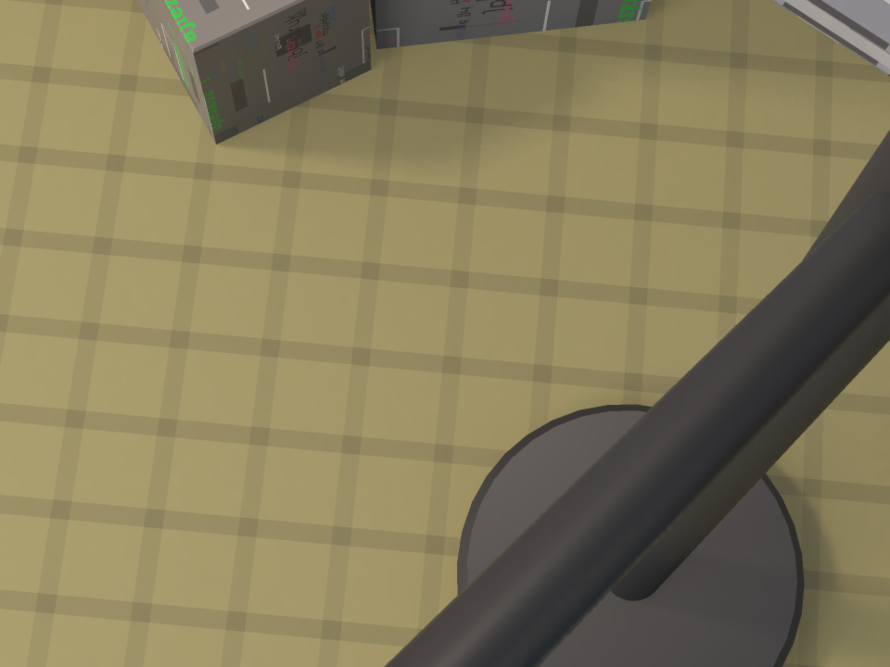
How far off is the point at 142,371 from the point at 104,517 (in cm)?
5.1

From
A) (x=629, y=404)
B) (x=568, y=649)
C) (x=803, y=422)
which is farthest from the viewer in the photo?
(x=629, y=404)

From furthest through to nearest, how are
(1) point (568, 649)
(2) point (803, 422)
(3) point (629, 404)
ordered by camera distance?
(3) point (629, 404) > (1) point (568, 649) > (2) point (803, 422)

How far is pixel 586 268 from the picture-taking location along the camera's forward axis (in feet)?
1.987

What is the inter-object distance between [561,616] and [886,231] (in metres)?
0.078

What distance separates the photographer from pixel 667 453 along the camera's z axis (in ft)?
0.658

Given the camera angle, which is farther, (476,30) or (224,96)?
(476,30)

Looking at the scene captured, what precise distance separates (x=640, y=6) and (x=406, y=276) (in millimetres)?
129

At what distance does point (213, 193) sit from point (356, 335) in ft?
0.238

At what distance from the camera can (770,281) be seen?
1.988ft

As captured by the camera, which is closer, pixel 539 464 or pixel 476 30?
pixel 539 464

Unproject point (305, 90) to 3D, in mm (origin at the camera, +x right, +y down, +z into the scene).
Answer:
(-49, -85, 612)

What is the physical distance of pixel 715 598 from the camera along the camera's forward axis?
559 mm

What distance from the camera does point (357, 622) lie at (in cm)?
56.8

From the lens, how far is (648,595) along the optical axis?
1.810 ft

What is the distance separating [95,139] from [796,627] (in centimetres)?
29.2

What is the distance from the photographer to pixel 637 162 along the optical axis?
24.32 inches

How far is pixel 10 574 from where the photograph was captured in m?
0.569

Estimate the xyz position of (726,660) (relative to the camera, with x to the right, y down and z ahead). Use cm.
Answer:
(8.9, 10.4, 55.3)

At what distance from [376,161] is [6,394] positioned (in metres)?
0.151

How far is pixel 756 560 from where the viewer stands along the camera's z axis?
1.847 feet

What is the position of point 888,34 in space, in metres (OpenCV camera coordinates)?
(0.158, -0.106, 0.620)
